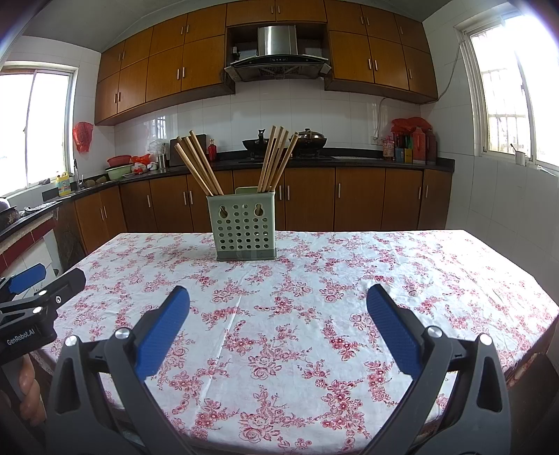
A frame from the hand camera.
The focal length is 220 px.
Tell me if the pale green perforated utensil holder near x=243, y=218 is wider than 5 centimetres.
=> Yes
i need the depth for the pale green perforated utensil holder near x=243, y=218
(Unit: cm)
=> 40.3 centimetres
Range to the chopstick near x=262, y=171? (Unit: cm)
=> 35.6 centimetres
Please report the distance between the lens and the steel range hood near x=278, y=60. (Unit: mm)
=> 1286 millimetres
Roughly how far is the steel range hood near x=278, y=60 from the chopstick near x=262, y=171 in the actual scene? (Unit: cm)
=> 151.2 centimetres
